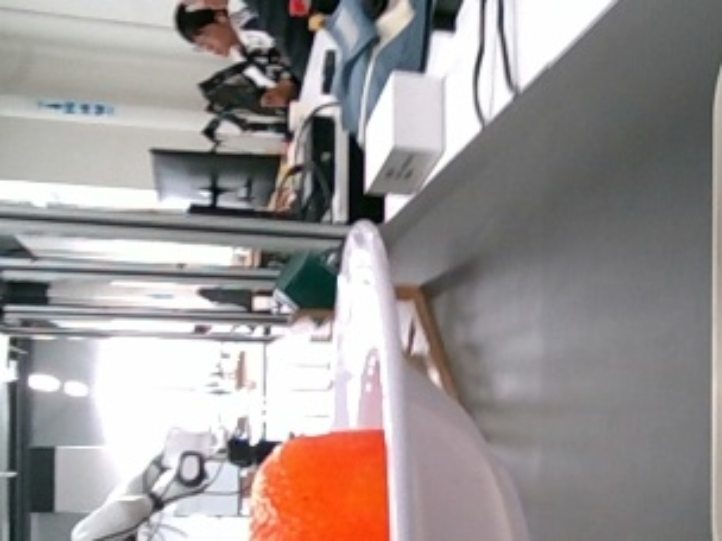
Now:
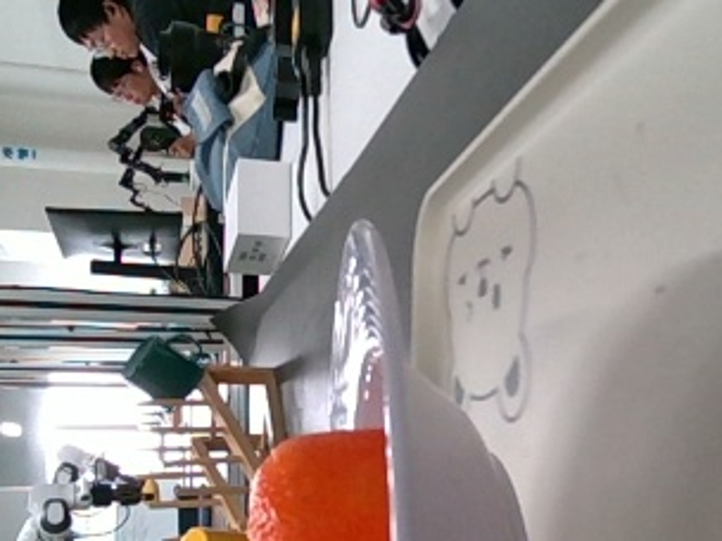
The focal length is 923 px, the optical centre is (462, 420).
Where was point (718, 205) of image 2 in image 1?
out of view
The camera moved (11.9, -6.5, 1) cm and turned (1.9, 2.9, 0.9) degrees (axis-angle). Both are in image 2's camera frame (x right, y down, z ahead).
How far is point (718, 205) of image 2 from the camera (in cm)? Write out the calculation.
Same point in image 1: out of view, so can't triangulate
Depth by eye ≈ 21.3 cm
